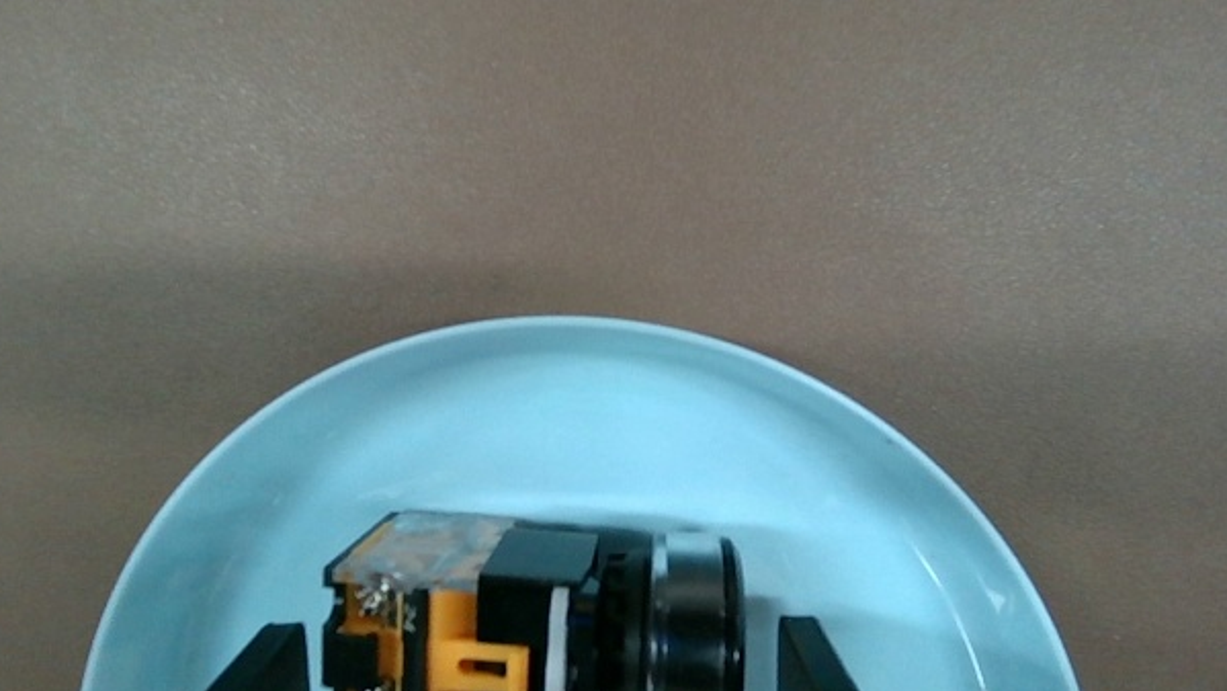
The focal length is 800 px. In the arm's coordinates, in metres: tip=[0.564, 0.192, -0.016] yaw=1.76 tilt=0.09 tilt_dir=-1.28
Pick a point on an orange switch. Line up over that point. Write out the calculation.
Orange switch: pixel (531, 644)
Spot straight below the gripper: (548, 635)
Error right in the image ≈ 0.005 m, after correcting for the viewing angle (in raw pixels, the point is left of the landing spot)
Error up in the image ≈ 0.019 m
Image right, in the arm's axes = (cos(yaw), sin(yaw)) = (cos(1.76), sin(1.76)) = (-0.188, 0.982)
Image up, in the arm's axes = (-sin(yaw), cos(yaw)) = (-0.982, -0.188)
Move = error right · image right + error up · image up = 0.005 · (-0.188, 0.982) + 0.019 · (-0.982, -0.188) = (-0.020, 0.001) m
Goal = tip + move = (0.564, 0.192) + (-0.020, 0.001) = (0.544, 0.193) m
Distance to move = √((-0.020)² + 0.001²) = 0.02002 m
Lined up already (within 0.02 m)? 0.02002 ≥ 0.02, so no
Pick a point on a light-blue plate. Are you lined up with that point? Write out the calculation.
Light-blue plate: pixel (552, 411)
Spot straight below the gripper: (548, 635)
Error right in the image ≈ 0.003 m
Error up in the image ≈ 0.049 m
Image right, in the arm's axes = (cos(yaw), sin(yaw)) = (cos(1.76), sin(1.76)) = (-0.188, 0.982)
Image up, in the arm's axes = (-sin(yaw), cos(yaw)) = (-0.982, -0.188)
Move = error right · image right + error up · image up = 0.003 · (-0.188, 0.982) + 0.049 · (-0.982, -0.188) = (-0.049, -0.006) m
Goal = tip + move = (0.564, 0.192) + (-0.049, -0.006) = (0.515, 0.186) m
Distance to move = √((-0.049)² + (-0.006)²) = 0.049 m
Lined up (within 0.02 m)? 0.049 ≥ 0.02, so no
